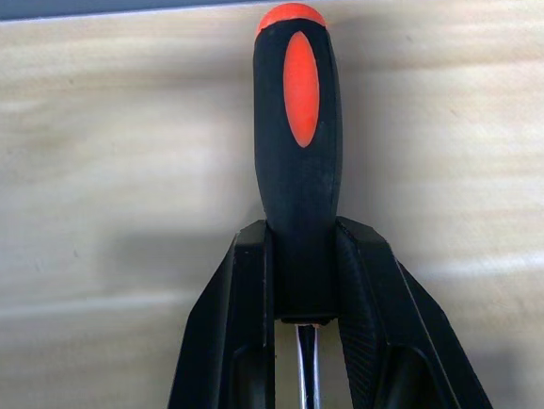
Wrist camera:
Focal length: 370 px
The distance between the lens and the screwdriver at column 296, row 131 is 9.1 centimetres.
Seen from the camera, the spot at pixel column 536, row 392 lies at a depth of 9.6 centimetres.
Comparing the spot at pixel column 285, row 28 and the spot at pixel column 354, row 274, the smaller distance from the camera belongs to the spot at pixel column 354, row 274.
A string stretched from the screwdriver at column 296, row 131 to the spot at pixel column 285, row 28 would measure 3.2 centimetres.
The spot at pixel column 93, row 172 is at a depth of 11.4 centimetres.
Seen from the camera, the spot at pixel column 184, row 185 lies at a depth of 11.2 centimetres.
